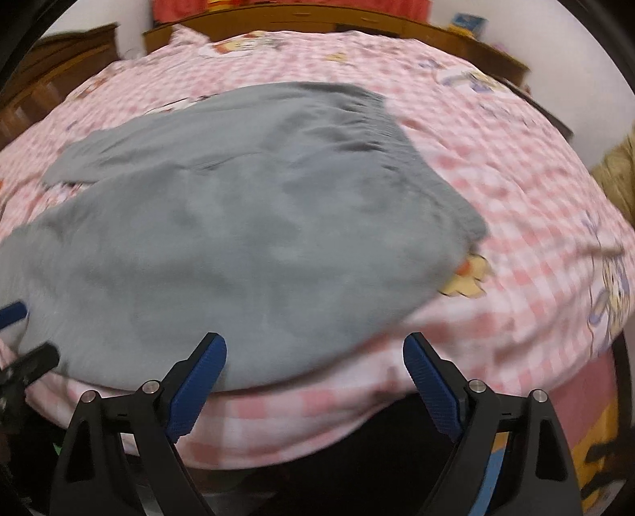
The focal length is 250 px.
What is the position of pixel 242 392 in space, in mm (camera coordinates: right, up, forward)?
(-42, -74, 118)

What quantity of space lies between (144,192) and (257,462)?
21.6 cm

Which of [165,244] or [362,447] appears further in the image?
[165,244]

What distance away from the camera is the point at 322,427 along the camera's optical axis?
0.111 meters

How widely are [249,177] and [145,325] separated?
0.453 feet

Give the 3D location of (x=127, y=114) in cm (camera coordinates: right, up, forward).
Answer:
(-37.9, 29.4, 32.6)

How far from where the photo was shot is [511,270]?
6.36 inches

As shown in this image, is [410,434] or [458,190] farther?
[458,190]

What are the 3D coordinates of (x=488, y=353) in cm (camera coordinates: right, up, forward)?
(11.3, -6.1, 12.6)

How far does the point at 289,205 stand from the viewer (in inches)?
6.98

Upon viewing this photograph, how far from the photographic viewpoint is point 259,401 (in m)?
0.116

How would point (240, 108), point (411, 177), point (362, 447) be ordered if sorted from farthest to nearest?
point (240, 108)
point (411, 177)
point (362, 447)

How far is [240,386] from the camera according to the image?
11.7cm

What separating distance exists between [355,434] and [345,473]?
0.026 m

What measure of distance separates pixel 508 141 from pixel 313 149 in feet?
1.082

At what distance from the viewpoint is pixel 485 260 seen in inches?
6.29

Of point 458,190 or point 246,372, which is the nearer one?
point 246,372

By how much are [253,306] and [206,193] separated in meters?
0.100

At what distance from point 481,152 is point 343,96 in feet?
0.671

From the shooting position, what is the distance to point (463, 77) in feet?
1.356

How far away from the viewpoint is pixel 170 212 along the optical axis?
0.165 metres

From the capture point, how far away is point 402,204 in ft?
0.584

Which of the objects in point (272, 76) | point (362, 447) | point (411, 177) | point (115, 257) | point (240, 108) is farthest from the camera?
point (272, 76)
